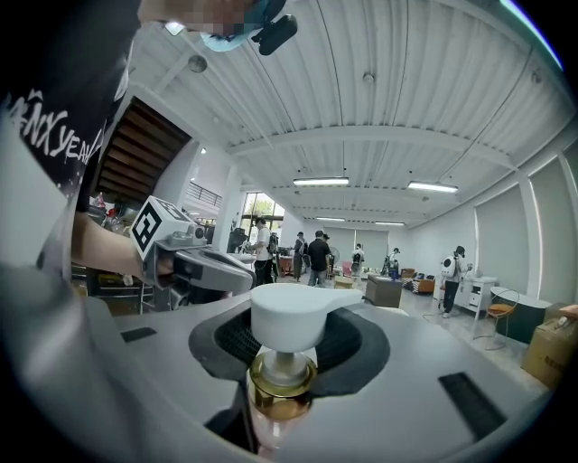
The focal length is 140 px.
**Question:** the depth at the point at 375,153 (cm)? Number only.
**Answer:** 210.8

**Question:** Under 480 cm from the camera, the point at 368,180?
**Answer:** yes

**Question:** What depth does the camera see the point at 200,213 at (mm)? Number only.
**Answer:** 8535

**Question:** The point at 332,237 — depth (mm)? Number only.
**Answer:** 5653

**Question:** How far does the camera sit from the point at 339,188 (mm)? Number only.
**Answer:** 3644

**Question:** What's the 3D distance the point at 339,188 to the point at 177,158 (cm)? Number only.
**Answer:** 408.9

